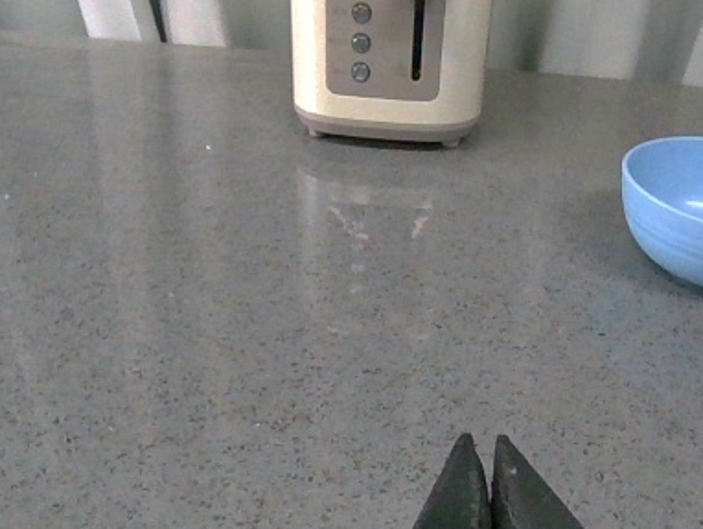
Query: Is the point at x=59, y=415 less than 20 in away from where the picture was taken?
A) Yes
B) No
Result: A
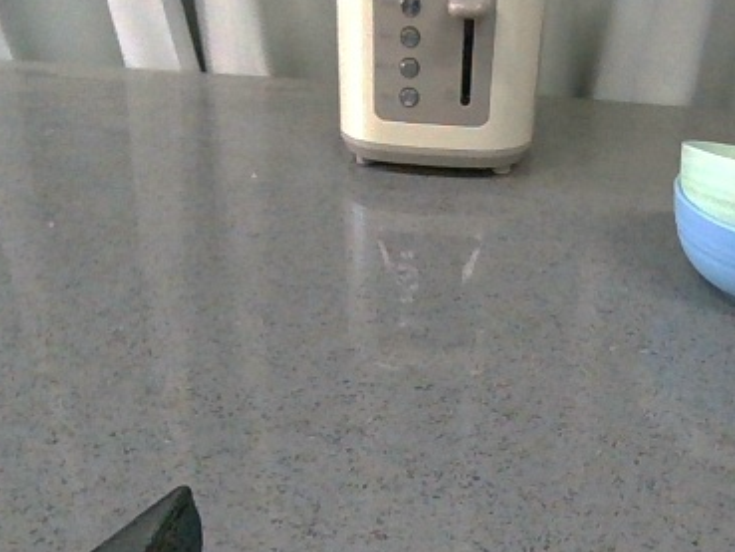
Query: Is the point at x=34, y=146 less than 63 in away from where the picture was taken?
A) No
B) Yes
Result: B
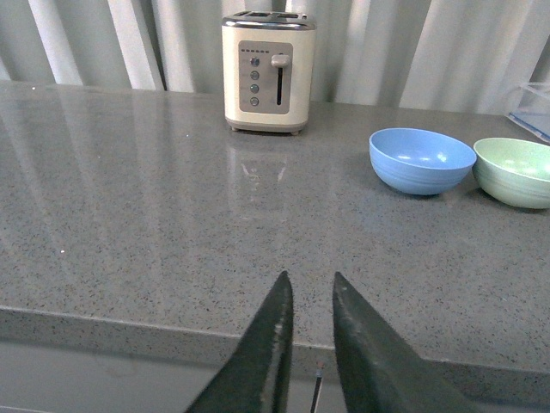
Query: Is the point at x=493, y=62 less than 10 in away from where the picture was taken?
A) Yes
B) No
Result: B
